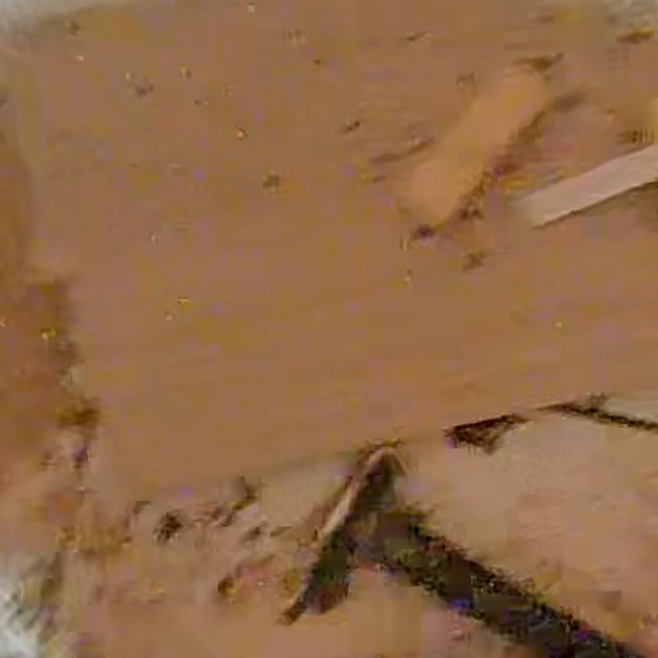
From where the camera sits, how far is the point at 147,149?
0.447m

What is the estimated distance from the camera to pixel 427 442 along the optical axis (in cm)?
43.9

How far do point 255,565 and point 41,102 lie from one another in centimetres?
22.8

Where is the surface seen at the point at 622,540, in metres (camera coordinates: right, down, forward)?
(0.144, 0.104, 0.440)

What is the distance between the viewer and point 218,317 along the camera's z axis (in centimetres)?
45.3

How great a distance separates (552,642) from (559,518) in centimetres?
5.9

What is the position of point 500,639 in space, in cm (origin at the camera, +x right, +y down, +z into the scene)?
(8.1, 14.7, 42.7)

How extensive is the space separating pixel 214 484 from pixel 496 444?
135mm

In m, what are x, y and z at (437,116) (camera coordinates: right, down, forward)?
(0.050, -0.094, 0.431)

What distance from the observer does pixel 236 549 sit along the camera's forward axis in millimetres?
448

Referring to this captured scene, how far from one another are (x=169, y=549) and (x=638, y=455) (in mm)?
229

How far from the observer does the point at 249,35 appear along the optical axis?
1.469ft

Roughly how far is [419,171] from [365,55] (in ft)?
0.188

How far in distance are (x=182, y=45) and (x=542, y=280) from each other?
19.3 cm

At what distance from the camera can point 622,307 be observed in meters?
0.430

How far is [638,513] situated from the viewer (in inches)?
17.37

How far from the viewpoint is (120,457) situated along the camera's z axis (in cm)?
45.5

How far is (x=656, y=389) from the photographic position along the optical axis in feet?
1.433
